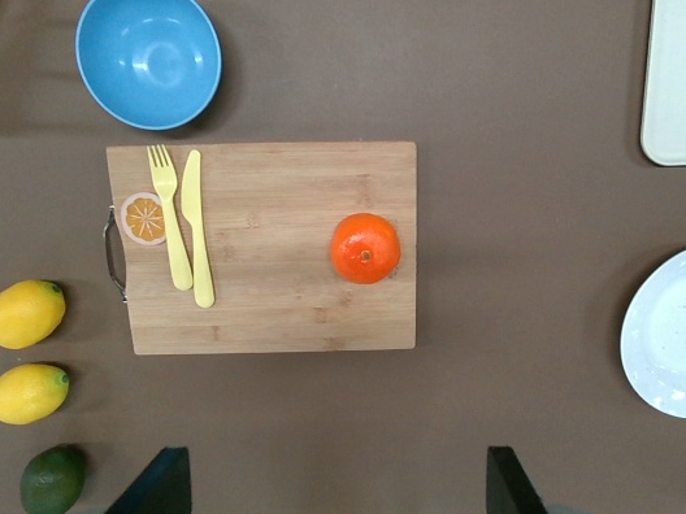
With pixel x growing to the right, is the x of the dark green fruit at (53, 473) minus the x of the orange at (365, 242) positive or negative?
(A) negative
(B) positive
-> (A) negative
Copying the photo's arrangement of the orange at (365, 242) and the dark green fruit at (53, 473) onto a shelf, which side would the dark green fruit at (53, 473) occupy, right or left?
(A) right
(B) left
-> (B) left
